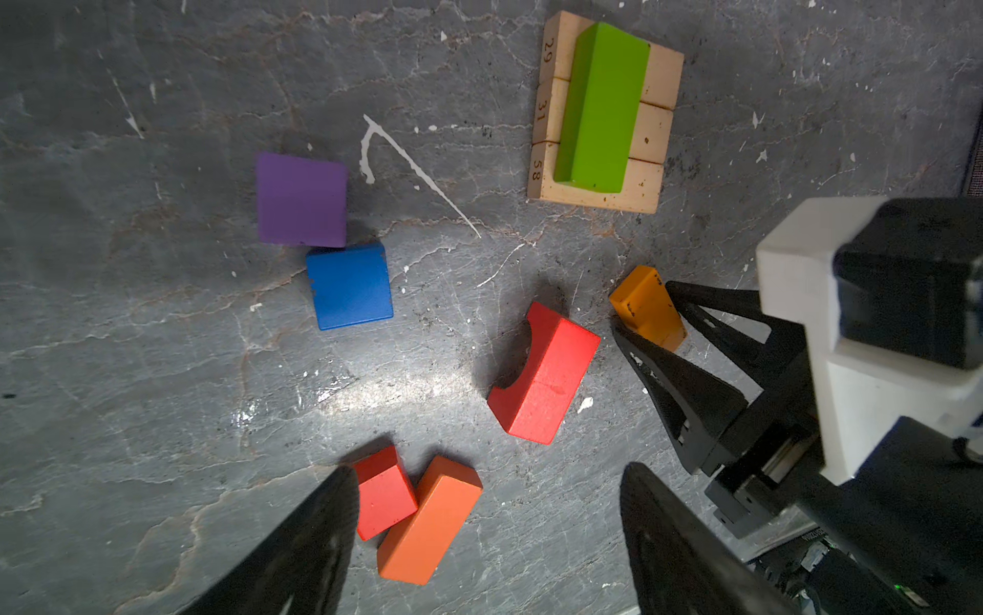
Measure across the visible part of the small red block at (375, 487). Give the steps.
True span ~ 3.5 cm
Edge pixels: (362, 459), (393, 525)
Span in pixels = sqrt((393 - 362)**2 + (525 - 459)**2) = 73 px
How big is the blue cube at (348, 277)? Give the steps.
True span ~ 3.0 cm
Edge pixels: (344, 248), (355, 324)
Span in pixels = sqrt((355 - 344)**2 + (324 - 248)**2) = 77 px
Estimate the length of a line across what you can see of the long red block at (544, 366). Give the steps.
True span ~ 6.1 cm
Edge pixels: (513, 435), (567, 319)
Span in pixels = sqrt((567 - 513)**2 + (435 - 319)**2) = 128 px
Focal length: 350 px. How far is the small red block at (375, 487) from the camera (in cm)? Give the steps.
Depth = focal length * true span / span in pixels = 350 * 3.5 / 73 = 16.8 cm
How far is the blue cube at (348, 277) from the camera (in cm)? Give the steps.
Depth = focal length * true span / span in pixels = 350 * 3.0 / 77 = 13.6 cm
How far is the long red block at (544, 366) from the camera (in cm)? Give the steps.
Depth = focal length * true span / span in pixels = 350 * 6.1 / 128 = 16.7 cm
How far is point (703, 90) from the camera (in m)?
0.204
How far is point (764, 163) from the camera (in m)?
0.238
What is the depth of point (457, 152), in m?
0.159
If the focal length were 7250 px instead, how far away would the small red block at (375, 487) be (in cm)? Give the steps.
Depth = focal length * true span / span in pixels = 7250 * 3.5 / 73 = 347.6 cm
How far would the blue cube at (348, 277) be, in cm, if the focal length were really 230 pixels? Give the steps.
Depth = focal length * true span / span in pixels = 230 * 3.0 / 77 = 9.0 cm
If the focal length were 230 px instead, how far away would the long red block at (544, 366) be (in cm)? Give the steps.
Depth = focal length * true span / span in pixels = 230 * 6.1 / 128 = 11.0 cm
